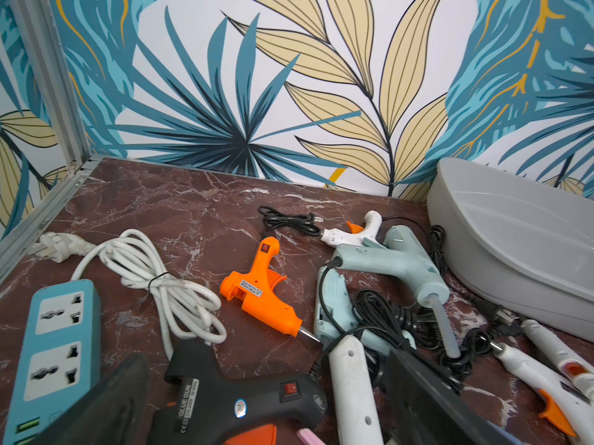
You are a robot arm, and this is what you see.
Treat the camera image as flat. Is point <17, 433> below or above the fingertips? below
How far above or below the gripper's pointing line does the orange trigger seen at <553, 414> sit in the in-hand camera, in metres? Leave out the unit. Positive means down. 0.214
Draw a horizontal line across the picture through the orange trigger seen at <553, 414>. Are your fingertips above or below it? above
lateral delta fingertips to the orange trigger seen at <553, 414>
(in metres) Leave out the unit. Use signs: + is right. 0.315
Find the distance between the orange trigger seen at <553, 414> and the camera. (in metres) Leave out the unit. 0.274
